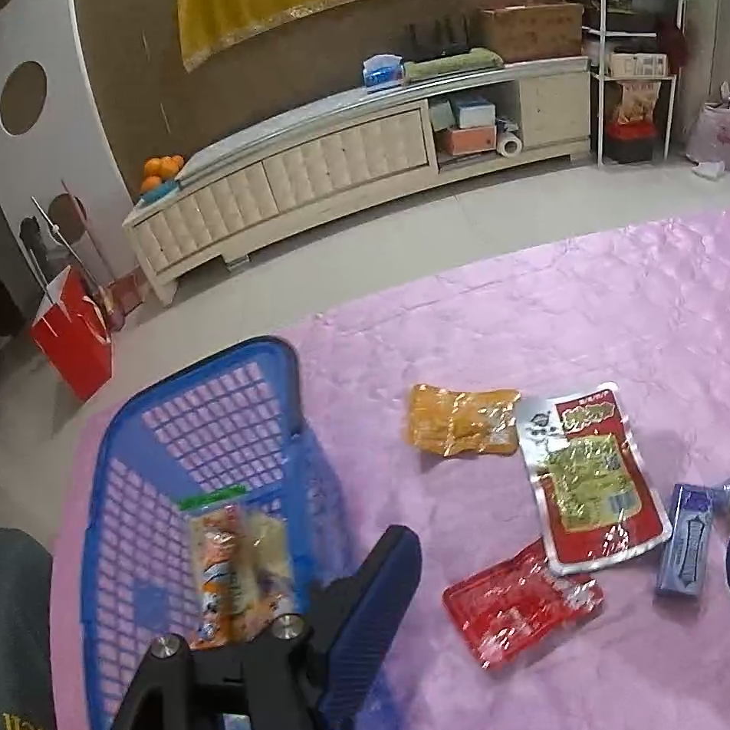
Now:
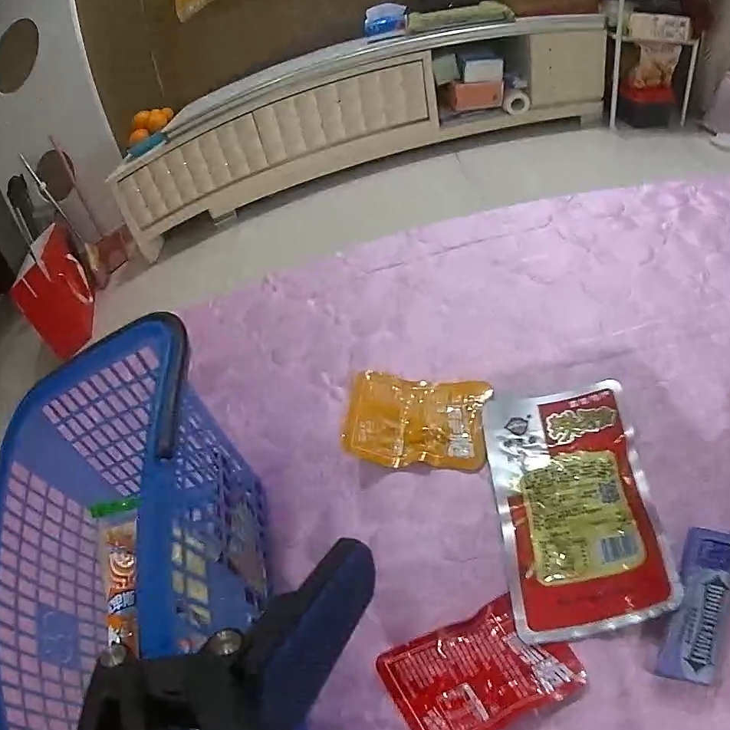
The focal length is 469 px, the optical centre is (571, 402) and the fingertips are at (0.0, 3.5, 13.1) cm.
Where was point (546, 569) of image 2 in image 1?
[569, 520]
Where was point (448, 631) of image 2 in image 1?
[498, 568]
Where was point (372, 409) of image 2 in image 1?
[427, 413]
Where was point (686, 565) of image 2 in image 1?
[673, 510]
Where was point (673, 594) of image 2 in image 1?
[665, 530]
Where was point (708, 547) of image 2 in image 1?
[688, 495]
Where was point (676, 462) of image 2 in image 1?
[663, 439]
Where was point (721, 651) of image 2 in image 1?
[704, 570]
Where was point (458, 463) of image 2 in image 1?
[498, 449]
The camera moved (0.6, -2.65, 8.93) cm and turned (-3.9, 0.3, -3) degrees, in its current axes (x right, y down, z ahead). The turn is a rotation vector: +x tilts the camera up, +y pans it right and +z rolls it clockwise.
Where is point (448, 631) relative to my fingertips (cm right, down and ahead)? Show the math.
In image 1: (498, 568)
Lens distortion: too large to triangulate
Estimated depth ≈ 20.3 cm
Right of the camera ≈ -6.0 cm
Down from the camera ≈ 11.2 cm
Offset = (right, down, depth) − fingertips = (-6.0, 11.2, 20.3) − (0.0, 3.5, 13.1) = (-6.0, 7.7, 7.2) cm
Between the fingers? no
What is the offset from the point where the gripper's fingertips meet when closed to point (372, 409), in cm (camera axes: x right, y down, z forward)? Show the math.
In image 1: (427, 413)
Lens distortion: too large to triangulate
Estimated depth ≈ 26.5 cm
Right of the camera ≈ -12.1 cm
Down from the camera ≈ 0.5 cm
Offset = (right, down, depth) − fingertips = (-12.1, 0.5, 26.5) − (0.0, 3.5, 13.1) = (-12.1, -3.0, 13.4) cm
Between the fingers? no
